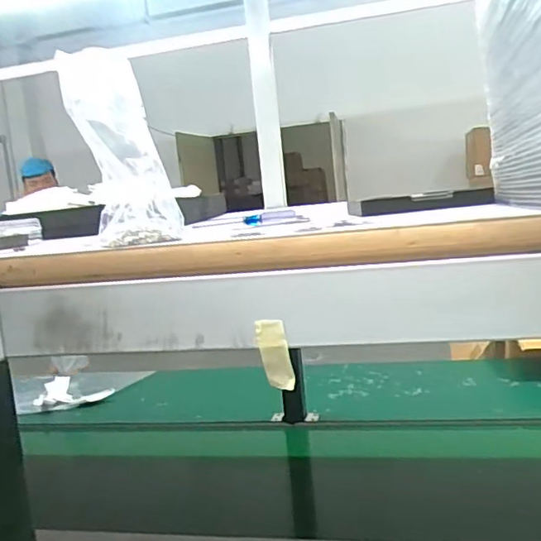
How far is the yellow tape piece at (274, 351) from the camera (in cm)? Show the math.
Opposite edges: (266, 319), (282, 390)
Physical span ≈ 3.8 cm
Span in the image = √((282 - 266)² + (390 - 319)²) = 73 px
Focal length ≈ 570 px
Depth = focal length × physical span / span in the image = 570 × 3.8 / 73 = 29.7 cm
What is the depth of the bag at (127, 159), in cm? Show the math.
Opposite edges: (93, 47), (146, 244)
Physical span ≈ 13.8 cm
Span in the image = √((146 - 93)² + (244 - 47)²) = 204 px
Depth = focal length × physical span / span in the image = 570 × 13.8 / 204 = 38.6 cm
